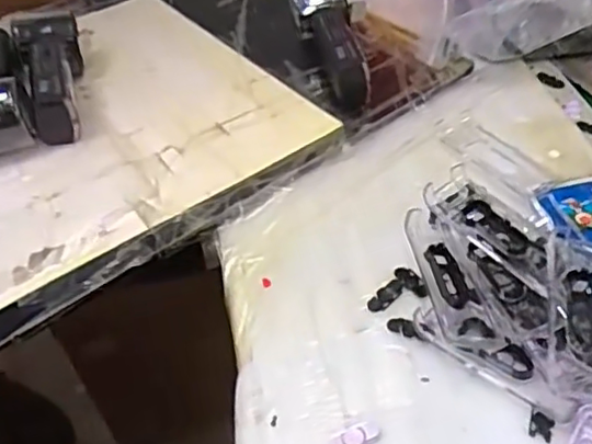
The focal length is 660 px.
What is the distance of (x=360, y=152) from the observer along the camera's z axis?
1.791ft

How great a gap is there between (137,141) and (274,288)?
20.1 centimetres

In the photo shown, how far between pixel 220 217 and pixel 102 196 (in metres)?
0.094

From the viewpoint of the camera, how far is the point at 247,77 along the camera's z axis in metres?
0.628

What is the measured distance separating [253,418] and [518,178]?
0.880 feet

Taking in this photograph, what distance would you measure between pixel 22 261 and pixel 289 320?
189 mm

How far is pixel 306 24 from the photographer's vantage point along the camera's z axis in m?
0.648

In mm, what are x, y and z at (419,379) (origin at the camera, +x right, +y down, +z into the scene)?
(74, 94, 395)

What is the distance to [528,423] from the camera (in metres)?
0.365

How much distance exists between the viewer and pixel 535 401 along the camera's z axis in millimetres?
370

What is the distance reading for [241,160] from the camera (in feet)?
1.761

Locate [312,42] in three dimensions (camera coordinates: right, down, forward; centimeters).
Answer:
(1.8, -18.1, 66.2)

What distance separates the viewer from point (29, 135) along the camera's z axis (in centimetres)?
56.5

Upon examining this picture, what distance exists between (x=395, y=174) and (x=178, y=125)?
19.2cm

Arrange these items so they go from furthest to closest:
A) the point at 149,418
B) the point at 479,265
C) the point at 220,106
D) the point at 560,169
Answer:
the point at 149,418 > the point at 220,106 > the point at 560,169 > the point at 479,265

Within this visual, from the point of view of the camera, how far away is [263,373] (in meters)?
0.412

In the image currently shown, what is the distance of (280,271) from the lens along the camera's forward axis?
47.0cm

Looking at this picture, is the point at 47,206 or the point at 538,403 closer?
the point at 538,403

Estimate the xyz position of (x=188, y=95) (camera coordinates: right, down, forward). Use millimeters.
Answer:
(-95, -115, 616)

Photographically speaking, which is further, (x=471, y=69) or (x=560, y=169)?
(x=471, y=69)

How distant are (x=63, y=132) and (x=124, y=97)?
3.39 inches

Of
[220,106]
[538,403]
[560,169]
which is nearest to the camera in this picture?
[538,403]

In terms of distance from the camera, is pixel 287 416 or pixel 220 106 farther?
pixel 220 106
